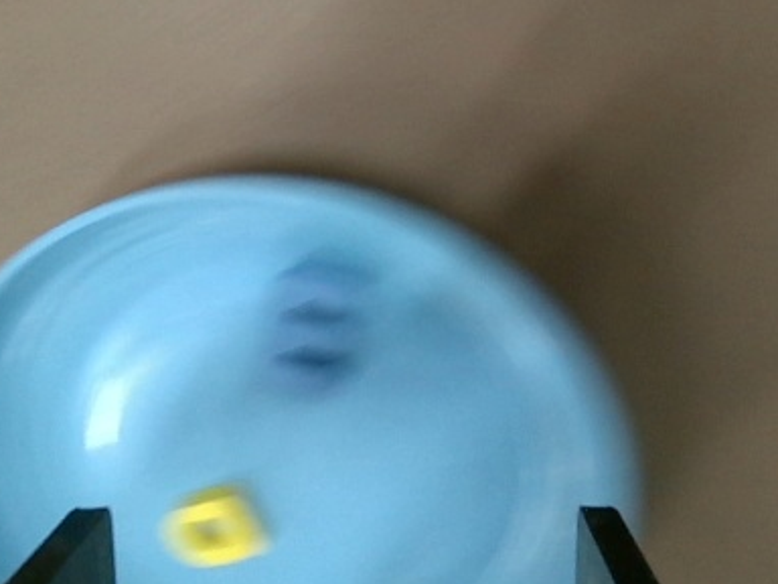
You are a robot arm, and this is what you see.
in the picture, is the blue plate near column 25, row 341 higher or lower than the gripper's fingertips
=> Higher.
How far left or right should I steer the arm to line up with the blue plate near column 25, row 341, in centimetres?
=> Left: 9.7 cm.
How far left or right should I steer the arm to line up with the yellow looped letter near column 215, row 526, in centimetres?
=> Left: 4.7 cm.
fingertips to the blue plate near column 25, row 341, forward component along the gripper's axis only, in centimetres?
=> About 6.3 cm.
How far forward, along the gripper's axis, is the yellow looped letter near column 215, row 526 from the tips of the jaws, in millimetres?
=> About 79 mm.
